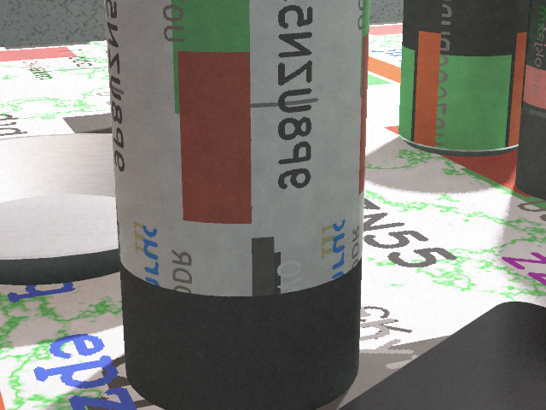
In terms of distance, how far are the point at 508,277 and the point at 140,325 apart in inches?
6.45

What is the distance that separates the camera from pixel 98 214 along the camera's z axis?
0.446 m

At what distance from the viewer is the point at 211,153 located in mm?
260

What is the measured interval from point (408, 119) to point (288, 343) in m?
0.304

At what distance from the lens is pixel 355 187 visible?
0.284 m

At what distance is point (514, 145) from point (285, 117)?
323mm

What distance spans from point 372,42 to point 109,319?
0.616 meters

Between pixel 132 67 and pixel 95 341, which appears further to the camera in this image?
pixel 95 341

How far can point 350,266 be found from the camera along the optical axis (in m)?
0.290

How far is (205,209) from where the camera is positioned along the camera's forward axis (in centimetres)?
26.5

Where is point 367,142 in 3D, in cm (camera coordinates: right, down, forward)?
(5.6, -3.7, 58.0)

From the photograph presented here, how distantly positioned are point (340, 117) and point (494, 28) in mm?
282

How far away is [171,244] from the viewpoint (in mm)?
273

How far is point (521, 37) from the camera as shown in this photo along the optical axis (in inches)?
20.99

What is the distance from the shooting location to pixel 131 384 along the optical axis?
0.305 m

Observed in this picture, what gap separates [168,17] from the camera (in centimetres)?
25.2

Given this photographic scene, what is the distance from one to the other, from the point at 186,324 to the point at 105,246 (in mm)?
139

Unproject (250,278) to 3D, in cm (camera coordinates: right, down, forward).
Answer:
(-0.6, 2.0, 27.1)

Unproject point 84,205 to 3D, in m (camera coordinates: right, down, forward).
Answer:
(-0.088, 0.000, 0.459)
